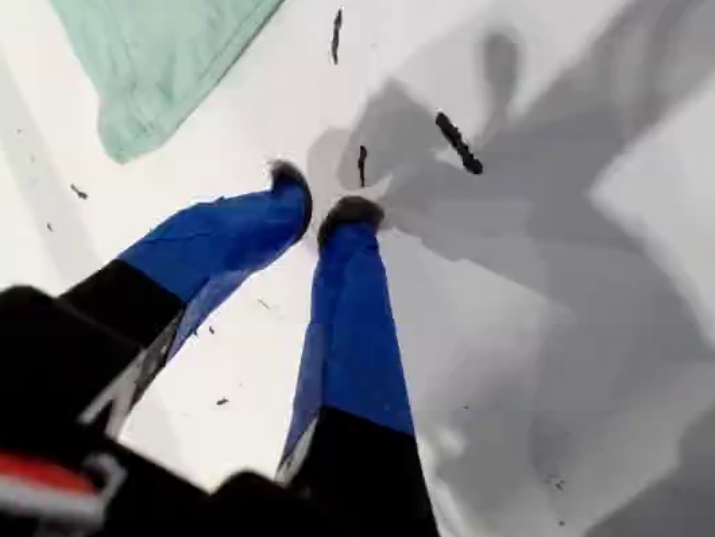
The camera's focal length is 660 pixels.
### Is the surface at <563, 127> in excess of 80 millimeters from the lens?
yes

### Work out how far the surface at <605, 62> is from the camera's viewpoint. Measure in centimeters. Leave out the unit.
12.5

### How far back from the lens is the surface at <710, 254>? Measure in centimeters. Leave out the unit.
12.5

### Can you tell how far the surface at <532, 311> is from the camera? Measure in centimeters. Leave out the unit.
14.7

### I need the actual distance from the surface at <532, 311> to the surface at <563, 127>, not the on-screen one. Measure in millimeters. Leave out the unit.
40

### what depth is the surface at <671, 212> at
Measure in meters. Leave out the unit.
0.127

